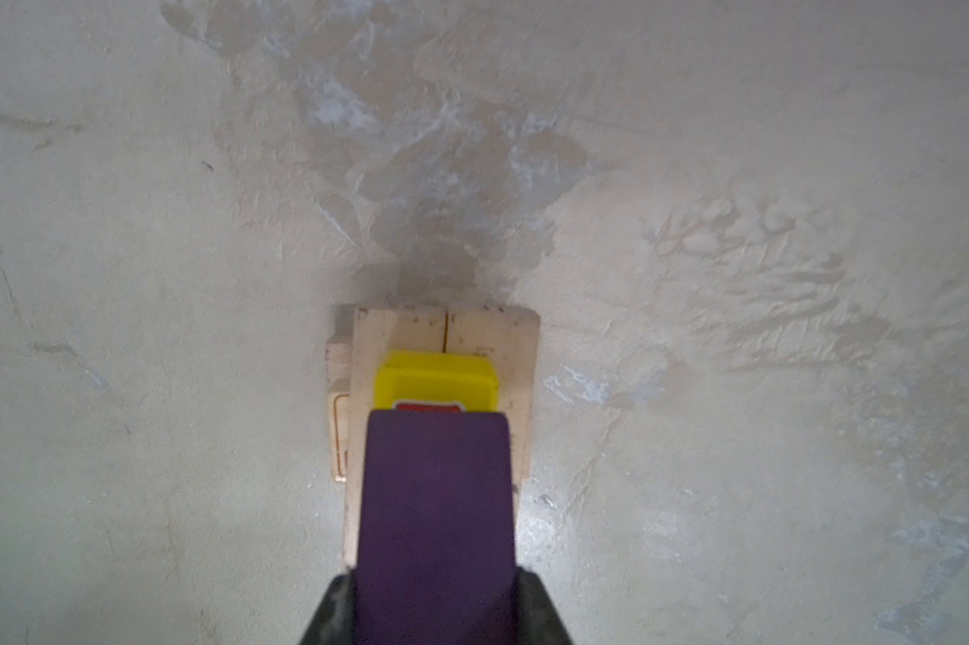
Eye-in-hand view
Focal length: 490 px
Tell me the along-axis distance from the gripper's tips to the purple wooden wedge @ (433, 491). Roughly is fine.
~1 cm

